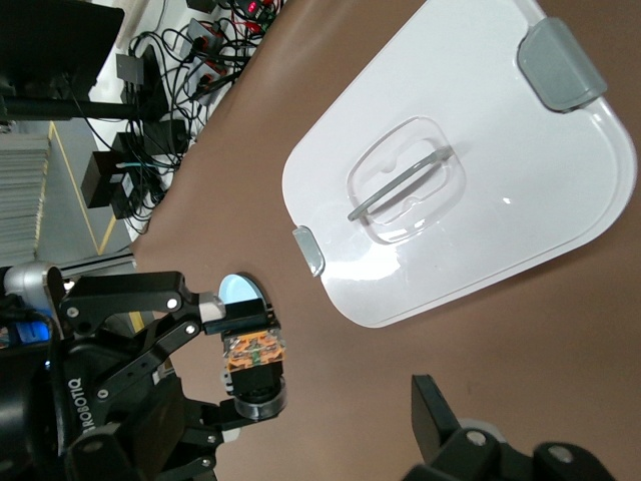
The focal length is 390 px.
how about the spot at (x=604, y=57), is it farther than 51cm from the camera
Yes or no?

no

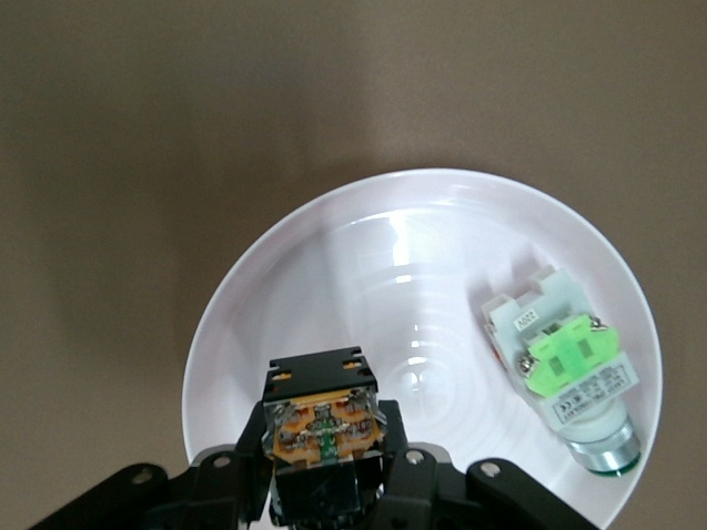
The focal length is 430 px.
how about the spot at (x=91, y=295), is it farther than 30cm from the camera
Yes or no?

no

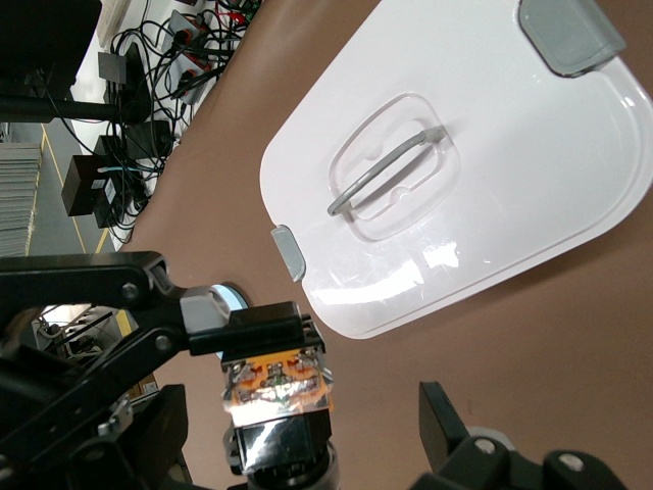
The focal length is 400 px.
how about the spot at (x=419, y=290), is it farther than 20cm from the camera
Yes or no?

yes

